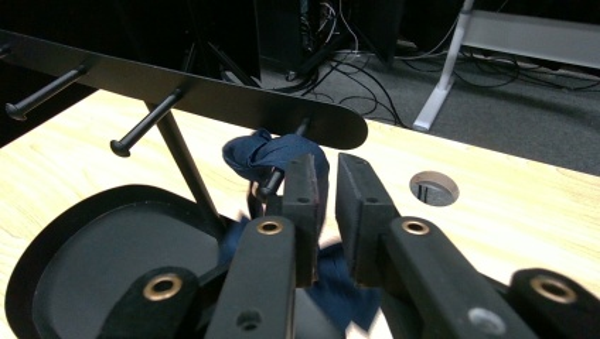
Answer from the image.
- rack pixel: x=212, y=96
